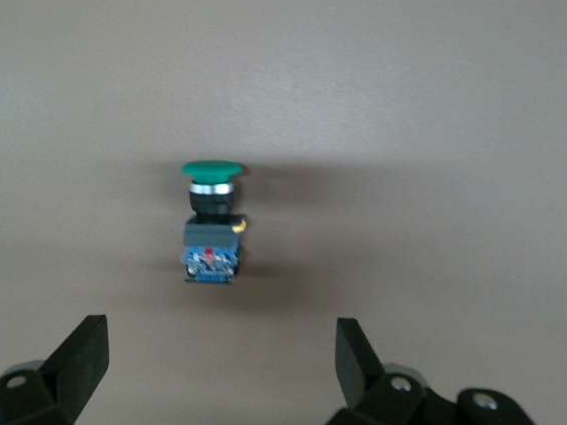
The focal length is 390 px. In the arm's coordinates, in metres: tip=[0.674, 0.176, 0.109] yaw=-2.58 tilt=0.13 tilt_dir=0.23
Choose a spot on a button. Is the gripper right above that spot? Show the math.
Button: pixel (210, 227)
Where the gripper would land: (254, 257)
Gap right in the image ≈ -0.024 m
Gap up in the image ≈ 0.027 m
Image right, in the arm's axes = (cos(yaw), sin(yaw)) = (cos(-2.58), sin(-2.58)) = (-0.846, -0.533)
Image up, in the arm's axes = (-sin(yaw), cos(yaw)) = (0.533, -0.846)
Move = gap right · image right + gap up · image up = -0.024 · (-0.846, -0.533) + 0.027 · (0.533, -0.846) = (0.035, -0.010) m
Goal = tip + move = (0.674, 0.176) + (0.035, -0.010) = (0.709, 0.166) m
Distance to move = √(0.035² + (-0.010)²) = 0.036 m
Lined up (within 0.02 m)? 0.036 ≥ 0.02, so no
